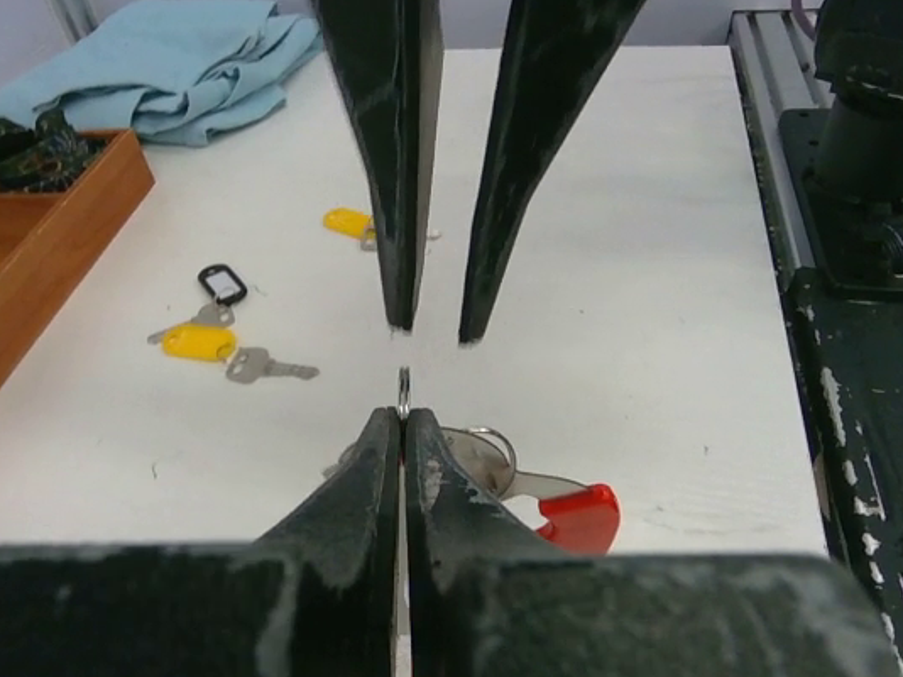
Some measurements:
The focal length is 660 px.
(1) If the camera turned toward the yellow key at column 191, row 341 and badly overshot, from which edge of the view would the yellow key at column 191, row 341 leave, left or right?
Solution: Right
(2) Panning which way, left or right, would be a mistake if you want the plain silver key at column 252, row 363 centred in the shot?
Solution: Right
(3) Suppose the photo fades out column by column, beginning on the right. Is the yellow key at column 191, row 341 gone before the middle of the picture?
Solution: No
